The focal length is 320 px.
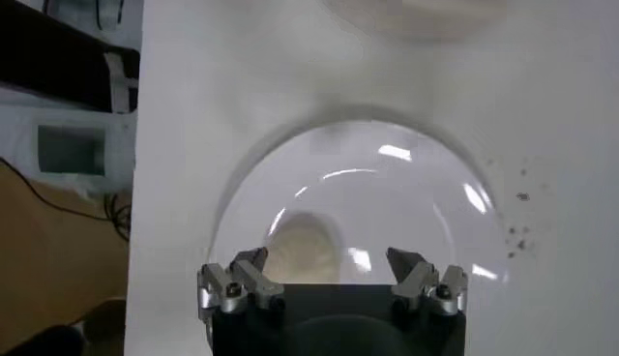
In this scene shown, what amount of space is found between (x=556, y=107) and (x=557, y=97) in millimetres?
13

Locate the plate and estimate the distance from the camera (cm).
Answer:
[406,213], 35.6 cm

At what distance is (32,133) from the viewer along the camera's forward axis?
36.27 inches

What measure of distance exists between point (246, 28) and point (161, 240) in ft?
0.816

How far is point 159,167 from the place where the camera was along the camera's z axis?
33.9 cm

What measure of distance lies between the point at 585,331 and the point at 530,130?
24.8 centimetres

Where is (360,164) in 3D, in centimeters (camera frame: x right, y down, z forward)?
(5.1, -1.6, 34.3)

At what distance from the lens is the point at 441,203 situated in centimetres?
35.7

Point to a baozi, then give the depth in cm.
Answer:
(305, 247), 34.5 cm

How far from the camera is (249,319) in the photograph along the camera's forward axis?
0.140 m

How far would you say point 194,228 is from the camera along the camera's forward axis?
341mm

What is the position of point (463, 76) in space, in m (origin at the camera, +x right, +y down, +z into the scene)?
(0.175, -0.119, 0.367)

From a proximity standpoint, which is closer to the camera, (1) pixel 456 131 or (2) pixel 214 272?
(2) pixel 214 272

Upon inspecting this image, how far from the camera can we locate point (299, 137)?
1.074 feet

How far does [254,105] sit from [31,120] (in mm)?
960

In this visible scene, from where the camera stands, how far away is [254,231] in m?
0.338

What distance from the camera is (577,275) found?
37.5 centimetres

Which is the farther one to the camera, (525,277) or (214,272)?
(525,277)
